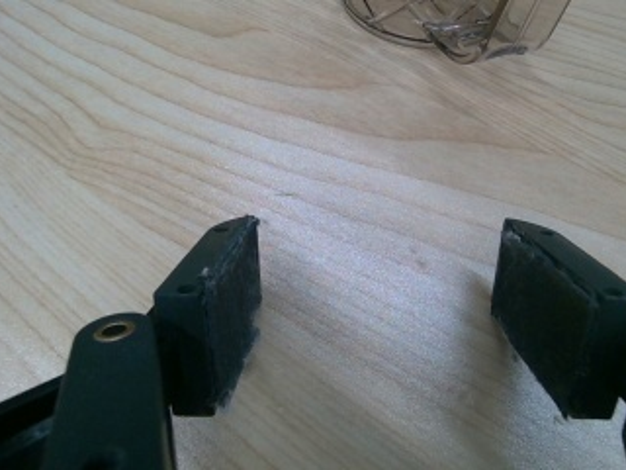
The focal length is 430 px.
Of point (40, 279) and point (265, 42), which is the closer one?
point (40, 279)

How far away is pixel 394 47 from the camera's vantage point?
5.95 inches

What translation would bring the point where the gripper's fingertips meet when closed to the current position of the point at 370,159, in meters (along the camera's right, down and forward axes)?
(0.000, -0.029, 0.016)

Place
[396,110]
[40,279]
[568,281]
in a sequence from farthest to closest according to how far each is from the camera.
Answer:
1. [396,110]
2. [40,279]
3. [568,281]

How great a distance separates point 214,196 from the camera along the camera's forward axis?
124 millimetres

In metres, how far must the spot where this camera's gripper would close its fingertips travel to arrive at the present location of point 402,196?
0.021

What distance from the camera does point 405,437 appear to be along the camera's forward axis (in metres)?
0.090

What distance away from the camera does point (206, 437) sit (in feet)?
0.306

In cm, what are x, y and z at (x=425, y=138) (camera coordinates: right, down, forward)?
(3.5, -3.0, 13.0)

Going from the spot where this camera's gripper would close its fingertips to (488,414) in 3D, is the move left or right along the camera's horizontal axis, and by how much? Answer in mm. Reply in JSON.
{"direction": "right", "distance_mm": 22}

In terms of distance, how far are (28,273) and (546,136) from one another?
6.04 inches

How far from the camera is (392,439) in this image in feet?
0.296

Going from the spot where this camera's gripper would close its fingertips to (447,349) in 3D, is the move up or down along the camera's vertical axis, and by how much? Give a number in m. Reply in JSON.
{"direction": "down", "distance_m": 0.021}

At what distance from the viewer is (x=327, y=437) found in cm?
9.1

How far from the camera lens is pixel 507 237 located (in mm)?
84

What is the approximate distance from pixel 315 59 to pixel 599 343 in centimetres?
12.6

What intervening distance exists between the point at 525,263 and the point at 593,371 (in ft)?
0.071

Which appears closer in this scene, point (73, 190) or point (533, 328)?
point (533, 328)

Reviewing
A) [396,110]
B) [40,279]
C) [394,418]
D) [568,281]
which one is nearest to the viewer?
[568,281]

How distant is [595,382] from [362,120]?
0.097 meters

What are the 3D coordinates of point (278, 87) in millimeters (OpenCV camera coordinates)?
(-11, -50, 144)

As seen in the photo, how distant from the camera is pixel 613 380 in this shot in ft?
0.208

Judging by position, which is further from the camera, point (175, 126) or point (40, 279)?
point (175, 126)

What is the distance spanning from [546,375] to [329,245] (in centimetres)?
6.0

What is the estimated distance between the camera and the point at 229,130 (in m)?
0.136

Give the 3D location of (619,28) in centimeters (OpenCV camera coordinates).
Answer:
(11.6, -7.8, 15.2)

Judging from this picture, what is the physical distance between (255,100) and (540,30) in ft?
0.355
